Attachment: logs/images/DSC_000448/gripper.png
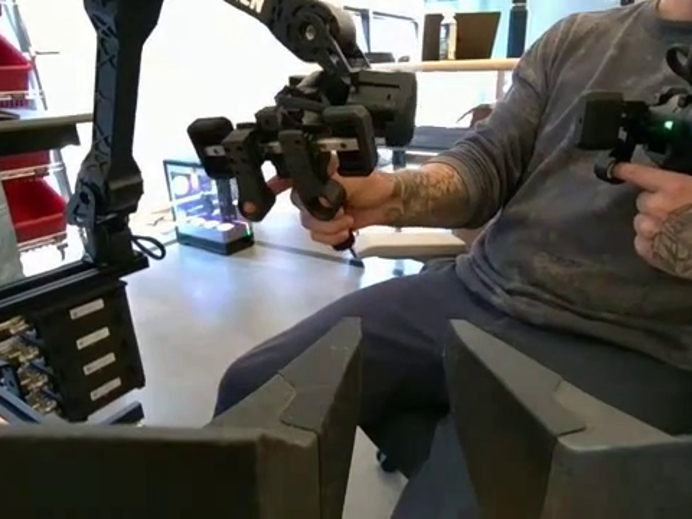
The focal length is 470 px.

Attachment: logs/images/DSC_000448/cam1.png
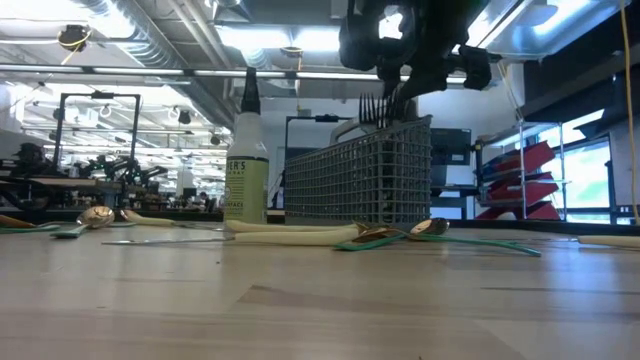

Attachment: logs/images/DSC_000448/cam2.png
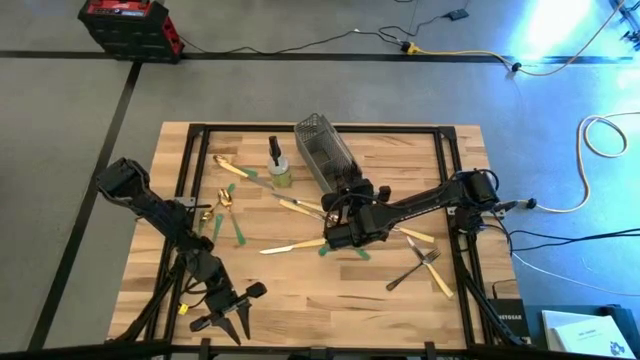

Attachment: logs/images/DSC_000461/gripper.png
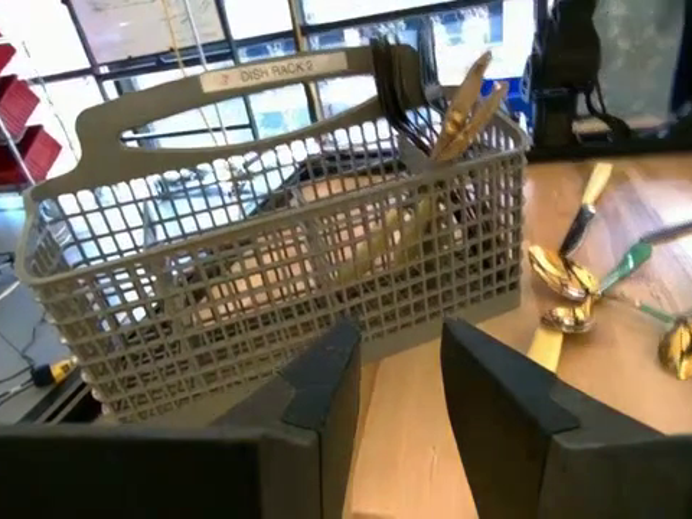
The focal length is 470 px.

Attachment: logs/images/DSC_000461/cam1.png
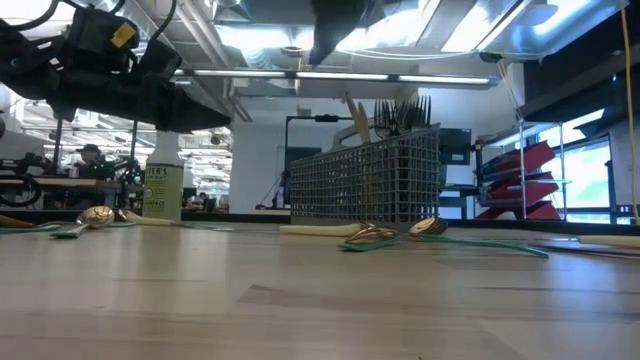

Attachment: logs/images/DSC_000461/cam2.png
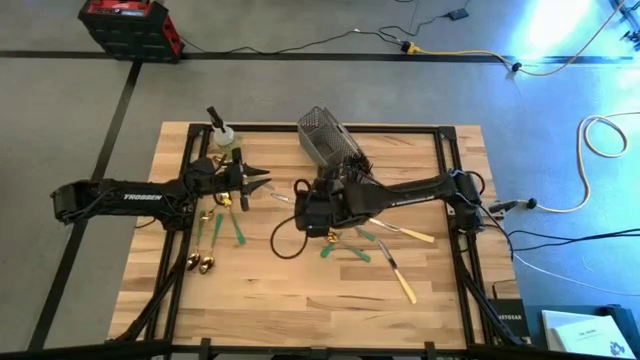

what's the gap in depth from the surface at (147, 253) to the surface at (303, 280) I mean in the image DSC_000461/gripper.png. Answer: Around 0.05 meters deeper.
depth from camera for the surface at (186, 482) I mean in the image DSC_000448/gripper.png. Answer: Maybe 0.04 meters.
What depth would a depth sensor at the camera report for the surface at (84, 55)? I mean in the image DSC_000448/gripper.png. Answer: About 2.44 meters from the camera.
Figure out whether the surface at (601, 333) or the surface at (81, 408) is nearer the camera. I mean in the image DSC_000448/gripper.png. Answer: Going with the surface at (601, 333).
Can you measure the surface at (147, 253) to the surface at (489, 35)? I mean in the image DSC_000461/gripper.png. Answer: I get 2.99 meters.
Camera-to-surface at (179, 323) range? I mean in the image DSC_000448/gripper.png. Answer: It's about 2.18 meters away.
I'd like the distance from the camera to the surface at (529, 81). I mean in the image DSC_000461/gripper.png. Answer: I'd say 0.58 meters.
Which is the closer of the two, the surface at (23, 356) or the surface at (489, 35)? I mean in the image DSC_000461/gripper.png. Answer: It looks like the surface at (23, 356) is nearer.
